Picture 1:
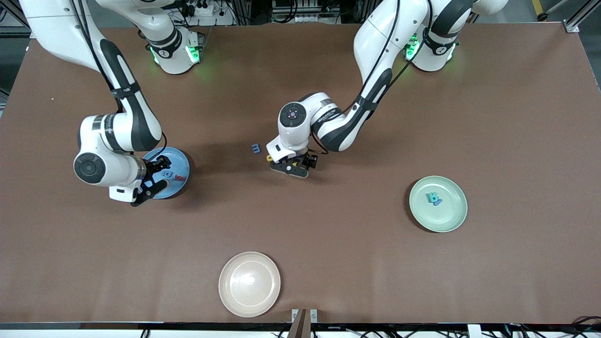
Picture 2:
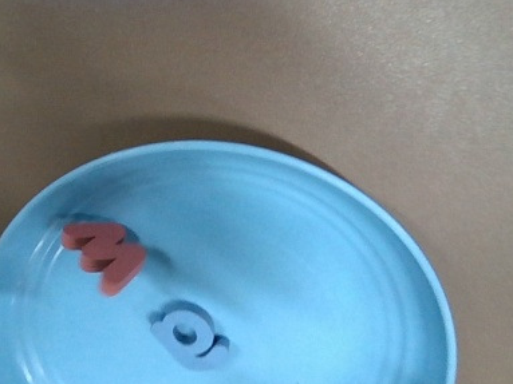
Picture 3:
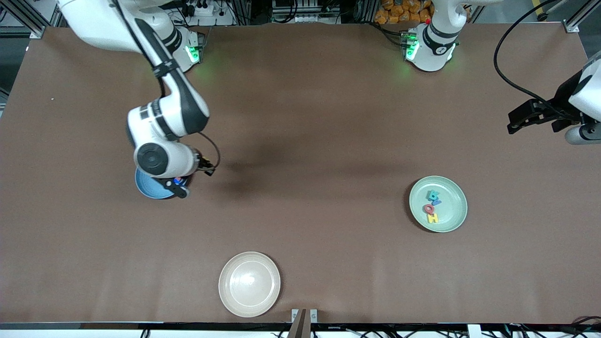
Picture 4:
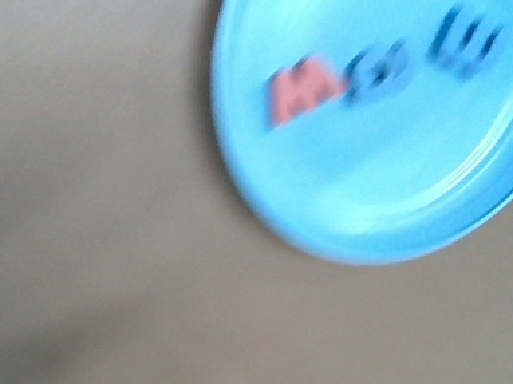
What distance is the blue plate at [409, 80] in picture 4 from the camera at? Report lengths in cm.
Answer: 25.1
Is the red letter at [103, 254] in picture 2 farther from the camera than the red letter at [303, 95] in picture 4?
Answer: no
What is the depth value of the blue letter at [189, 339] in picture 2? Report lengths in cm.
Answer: 22.5
